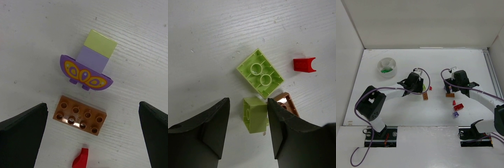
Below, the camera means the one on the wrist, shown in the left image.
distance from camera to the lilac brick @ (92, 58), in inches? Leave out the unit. 6.7
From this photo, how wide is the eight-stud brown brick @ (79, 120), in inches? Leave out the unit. 1.3
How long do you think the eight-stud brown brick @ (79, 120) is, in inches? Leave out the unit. 2.5
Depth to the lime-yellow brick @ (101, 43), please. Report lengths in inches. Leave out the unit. 6.7
